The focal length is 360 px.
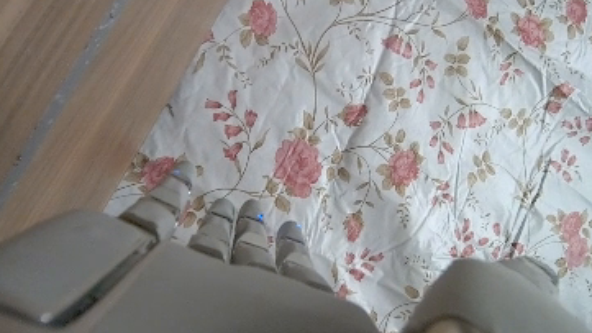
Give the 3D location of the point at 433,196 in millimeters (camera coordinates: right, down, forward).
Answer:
(232, 47, 609)

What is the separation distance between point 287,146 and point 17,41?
40.0cm

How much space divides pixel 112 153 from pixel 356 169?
1.156ft

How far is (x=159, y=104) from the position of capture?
0.47 meters

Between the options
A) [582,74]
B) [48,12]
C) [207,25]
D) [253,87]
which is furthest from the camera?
[582,74]

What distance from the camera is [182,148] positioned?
52.7cm

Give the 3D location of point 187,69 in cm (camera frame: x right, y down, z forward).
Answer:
(-15.4, -12.7, 52.8)

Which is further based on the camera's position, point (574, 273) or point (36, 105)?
point (574, 273)

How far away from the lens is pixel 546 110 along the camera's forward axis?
659mm

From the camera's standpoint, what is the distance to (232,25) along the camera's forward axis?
541 millimetres

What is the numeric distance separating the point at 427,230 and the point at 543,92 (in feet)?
1.05

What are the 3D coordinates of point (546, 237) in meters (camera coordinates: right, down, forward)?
(0.458, 0.120, 0.658)

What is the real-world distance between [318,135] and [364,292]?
249 millimetres

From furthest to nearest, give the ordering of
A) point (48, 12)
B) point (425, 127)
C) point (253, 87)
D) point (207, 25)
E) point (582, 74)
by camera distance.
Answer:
point (582, 74) → point (425, 127) → point (253, 87) → point (207, 25) → point (48, 12)

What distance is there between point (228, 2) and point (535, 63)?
53.3cm

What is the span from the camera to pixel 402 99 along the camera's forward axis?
0.60 m

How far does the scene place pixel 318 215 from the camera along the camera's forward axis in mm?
574

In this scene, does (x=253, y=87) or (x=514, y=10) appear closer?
(x=253, y=87)

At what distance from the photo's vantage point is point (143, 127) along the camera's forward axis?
453 mm

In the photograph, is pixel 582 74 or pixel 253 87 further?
pixel 582 74

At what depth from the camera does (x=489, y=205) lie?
0.64 metres

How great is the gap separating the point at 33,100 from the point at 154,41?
153 mm

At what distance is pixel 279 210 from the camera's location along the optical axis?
55.6 centimetres
